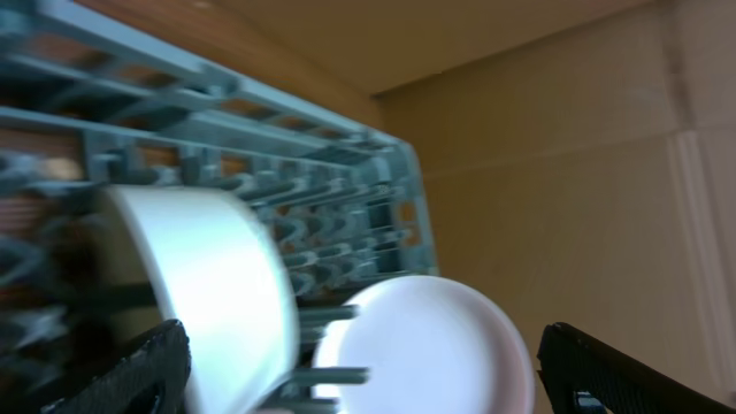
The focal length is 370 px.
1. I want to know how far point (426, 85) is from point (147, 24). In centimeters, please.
about 47.2 cm
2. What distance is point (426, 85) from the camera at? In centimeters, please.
about 66.7 cm
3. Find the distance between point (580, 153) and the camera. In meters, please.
about 0.571 m
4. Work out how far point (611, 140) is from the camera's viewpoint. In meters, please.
about 0.554 m
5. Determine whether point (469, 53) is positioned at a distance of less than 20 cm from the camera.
no
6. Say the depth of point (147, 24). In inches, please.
about 11.7 in
